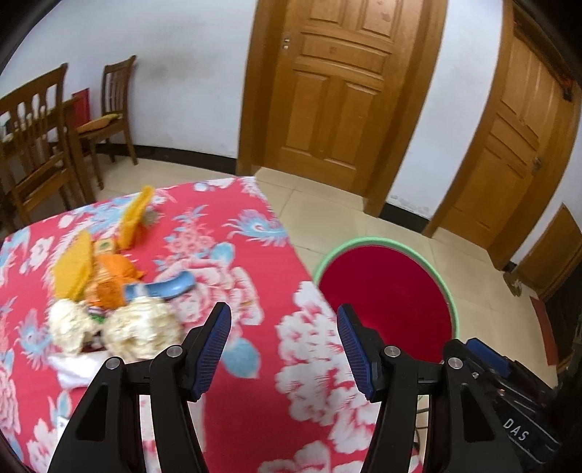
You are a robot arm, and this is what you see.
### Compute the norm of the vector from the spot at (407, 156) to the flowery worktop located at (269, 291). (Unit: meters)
1.227

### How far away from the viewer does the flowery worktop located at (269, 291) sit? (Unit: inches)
9.3

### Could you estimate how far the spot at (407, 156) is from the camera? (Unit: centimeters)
106.3

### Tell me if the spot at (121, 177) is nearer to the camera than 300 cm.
Yes

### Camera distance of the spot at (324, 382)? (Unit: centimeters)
17.5

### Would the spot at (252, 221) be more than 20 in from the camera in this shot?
No

